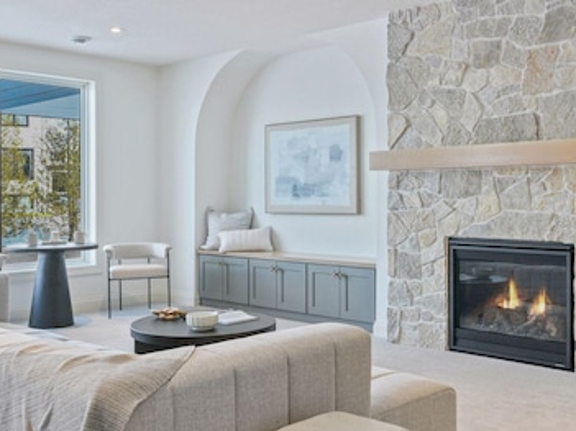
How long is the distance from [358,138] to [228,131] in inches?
71.4

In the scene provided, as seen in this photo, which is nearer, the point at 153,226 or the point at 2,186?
the point at 2,186

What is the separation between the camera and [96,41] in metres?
6.44

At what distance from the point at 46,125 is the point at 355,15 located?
3343 millimetres

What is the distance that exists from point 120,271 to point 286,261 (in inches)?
61.3

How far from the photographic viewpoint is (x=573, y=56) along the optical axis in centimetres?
447

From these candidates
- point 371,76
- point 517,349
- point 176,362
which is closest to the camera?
point 176,362

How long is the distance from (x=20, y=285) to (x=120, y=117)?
6.60 feet

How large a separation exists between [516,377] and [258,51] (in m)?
3.99

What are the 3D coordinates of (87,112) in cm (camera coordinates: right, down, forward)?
(-208, -108, 722)

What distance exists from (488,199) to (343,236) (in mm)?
1949

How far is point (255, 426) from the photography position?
82.5 inches

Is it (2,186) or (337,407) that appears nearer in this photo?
(337,407)

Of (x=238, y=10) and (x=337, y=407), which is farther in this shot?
(x=238, y=10)

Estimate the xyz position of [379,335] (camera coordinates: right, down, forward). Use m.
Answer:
(0.75, 0.98, 5.68)

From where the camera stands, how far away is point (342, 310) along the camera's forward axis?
6.06 metres

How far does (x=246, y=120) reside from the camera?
7.57 metres

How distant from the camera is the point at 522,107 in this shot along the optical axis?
4.72m

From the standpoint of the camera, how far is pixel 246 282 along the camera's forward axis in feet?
22.4

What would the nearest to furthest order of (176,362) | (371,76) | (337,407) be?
(176,362), (337,407), (371,76)

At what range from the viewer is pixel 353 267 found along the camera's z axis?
234 inches

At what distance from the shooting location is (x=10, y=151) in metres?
6.63

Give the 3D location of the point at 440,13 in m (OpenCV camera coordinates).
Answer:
(1.15, -1.52, 5.12)
